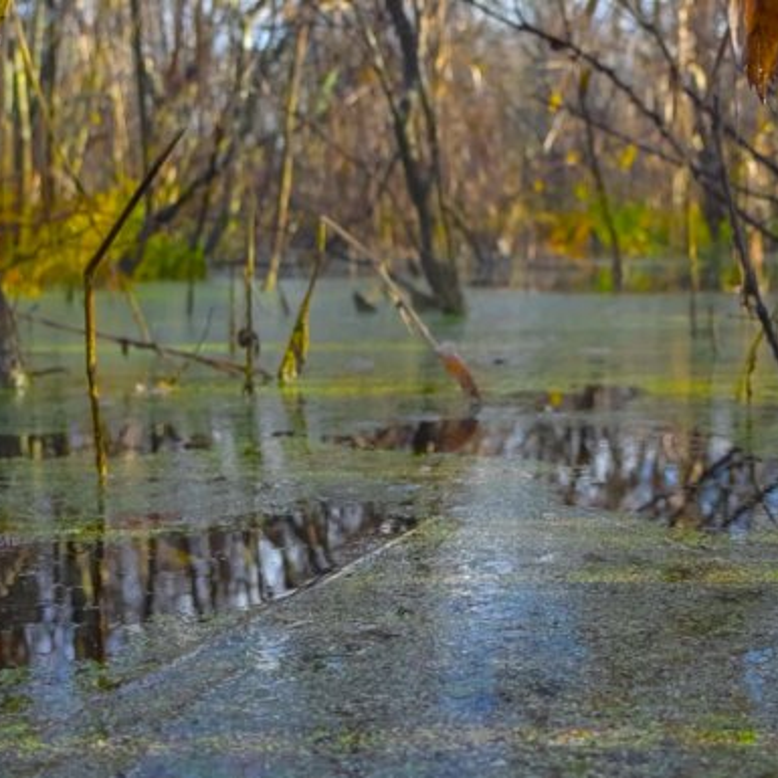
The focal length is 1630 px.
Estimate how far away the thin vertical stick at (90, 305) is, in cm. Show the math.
Opposite edges: (181, 128), (101, 482)
True size ≈ 35.9 cm
Size in pixels = √((181 − 101)² + (482 − 128)²) = 363 px
Depth = focal length × true size ÷ size in pixels = 1630 × 35.9 ÷ 363 = 161.2 cm
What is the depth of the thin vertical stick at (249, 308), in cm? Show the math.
Opposite edges: (247, 202), (252, 393)
True size ≈ 28.9 cm
Size in pixels = √((252 − 247)² + (393 − 202)²) = 191 px
Depth = focal length × true size ÷ size in pixels = 1630 × 28.9 ÷ 191 = 246.6 cm
